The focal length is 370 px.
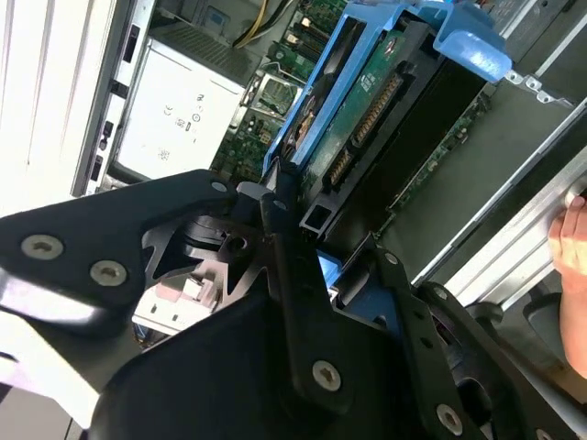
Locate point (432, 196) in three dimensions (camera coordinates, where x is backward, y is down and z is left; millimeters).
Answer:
(-443, -27, -172)

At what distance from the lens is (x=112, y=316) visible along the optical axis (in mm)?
63

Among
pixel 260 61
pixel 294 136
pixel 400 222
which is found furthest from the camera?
pixel 400 222

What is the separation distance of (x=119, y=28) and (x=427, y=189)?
1.233 ft

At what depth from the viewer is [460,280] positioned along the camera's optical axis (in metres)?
0.59

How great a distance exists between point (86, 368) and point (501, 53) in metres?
0.12

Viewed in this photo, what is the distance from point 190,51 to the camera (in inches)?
11.16

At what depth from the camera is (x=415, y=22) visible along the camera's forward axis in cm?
10.8

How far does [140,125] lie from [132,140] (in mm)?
17

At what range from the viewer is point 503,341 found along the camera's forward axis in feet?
1.93

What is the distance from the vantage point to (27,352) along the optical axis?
0.06 m

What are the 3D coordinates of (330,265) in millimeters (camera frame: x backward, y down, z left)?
(-130, 17, -14)

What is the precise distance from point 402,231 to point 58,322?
1.481 feet

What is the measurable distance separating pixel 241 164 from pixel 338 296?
0.36m

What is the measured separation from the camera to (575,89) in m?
0.28

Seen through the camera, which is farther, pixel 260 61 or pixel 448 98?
pixel 260 61

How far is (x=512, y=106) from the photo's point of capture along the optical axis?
37.6cm

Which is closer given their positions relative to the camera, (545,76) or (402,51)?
(402,51)

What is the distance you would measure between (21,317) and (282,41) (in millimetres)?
394

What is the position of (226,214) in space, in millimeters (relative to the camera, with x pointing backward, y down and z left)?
(-112, -1, 20)

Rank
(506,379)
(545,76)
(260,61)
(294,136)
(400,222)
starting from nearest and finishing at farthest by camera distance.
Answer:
(506,379)
(294,136)
(545,76)
(260,61)
(400,222)

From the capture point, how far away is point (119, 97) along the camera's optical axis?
11.10 inches

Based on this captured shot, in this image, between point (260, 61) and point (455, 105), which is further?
point (260, 61)
